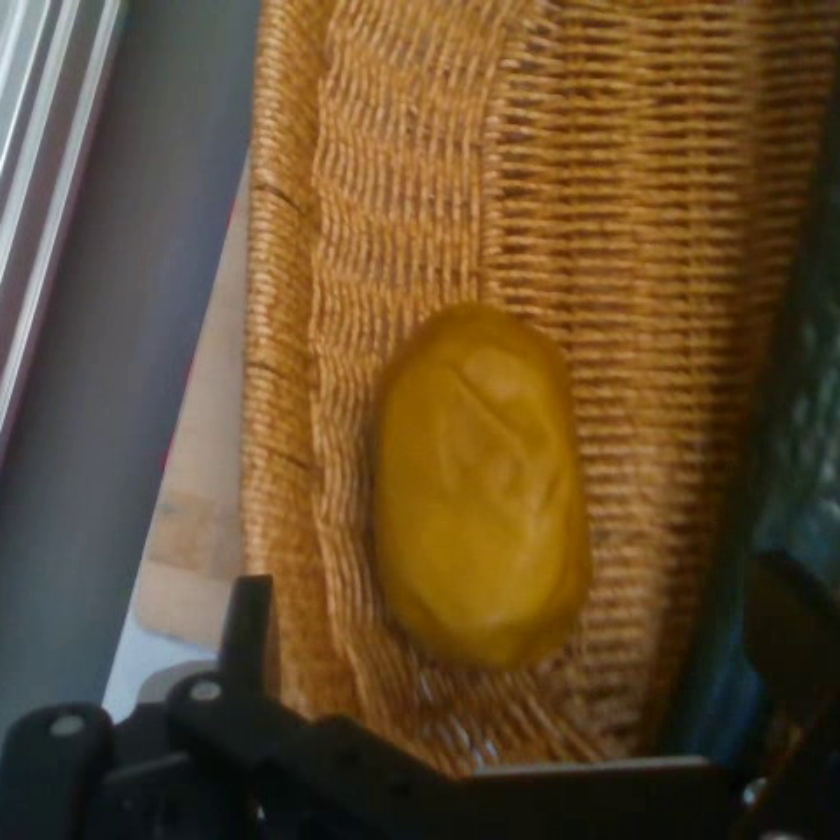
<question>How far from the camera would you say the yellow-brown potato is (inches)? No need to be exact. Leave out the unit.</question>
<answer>10</answer>
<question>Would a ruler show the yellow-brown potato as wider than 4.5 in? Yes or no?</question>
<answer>no</answer>
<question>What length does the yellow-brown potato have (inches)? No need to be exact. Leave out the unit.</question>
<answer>4</answer>
